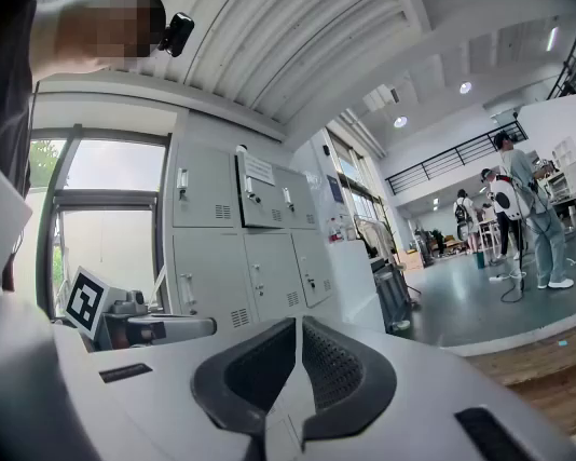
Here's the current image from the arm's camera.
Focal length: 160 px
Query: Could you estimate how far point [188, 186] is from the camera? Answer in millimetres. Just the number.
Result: 639
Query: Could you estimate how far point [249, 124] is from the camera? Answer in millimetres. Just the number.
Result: 1591
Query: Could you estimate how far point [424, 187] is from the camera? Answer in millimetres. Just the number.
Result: 4453
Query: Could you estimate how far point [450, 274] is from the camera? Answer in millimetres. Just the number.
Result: 2189
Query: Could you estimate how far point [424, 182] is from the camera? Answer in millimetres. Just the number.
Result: 4449
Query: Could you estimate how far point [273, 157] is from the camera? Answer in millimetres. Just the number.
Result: 1775
